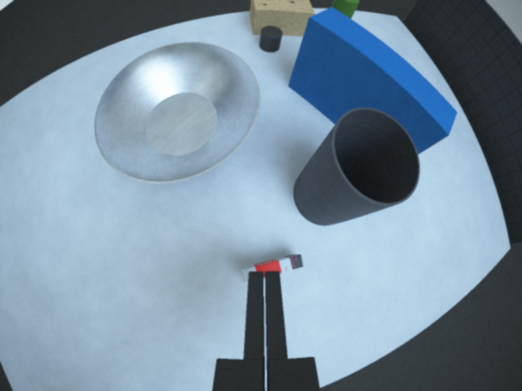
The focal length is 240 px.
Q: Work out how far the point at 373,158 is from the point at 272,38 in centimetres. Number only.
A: 20
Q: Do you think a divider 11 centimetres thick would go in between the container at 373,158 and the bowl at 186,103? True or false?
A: false
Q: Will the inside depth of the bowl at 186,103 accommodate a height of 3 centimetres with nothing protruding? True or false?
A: true
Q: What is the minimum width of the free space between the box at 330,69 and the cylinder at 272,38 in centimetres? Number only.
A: 5
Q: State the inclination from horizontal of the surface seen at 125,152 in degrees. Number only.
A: 44
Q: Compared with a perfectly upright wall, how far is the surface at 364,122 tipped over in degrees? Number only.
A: 0
